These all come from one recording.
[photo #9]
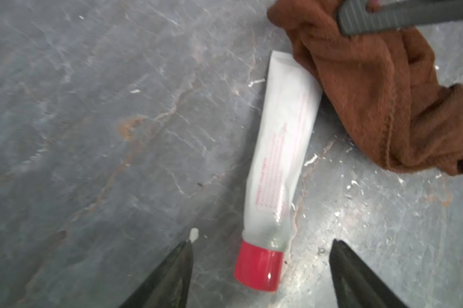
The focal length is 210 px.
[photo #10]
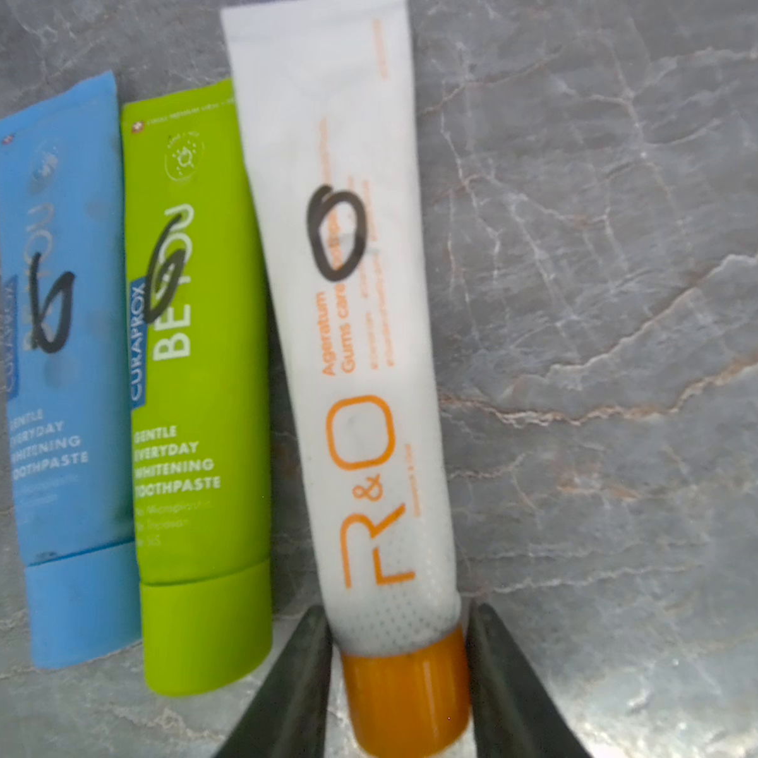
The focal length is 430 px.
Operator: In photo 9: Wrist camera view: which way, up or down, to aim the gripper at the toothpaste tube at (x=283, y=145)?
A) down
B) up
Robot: B
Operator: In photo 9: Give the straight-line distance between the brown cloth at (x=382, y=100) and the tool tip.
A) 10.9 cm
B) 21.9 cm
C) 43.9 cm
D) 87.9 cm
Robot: A
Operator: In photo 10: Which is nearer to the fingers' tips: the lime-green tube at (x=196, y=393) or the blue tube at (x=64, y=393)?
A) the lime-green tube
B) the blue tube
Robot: A
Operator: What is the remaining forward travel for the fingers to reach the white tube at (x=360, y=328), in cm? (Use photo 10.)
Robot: 2.1 cm
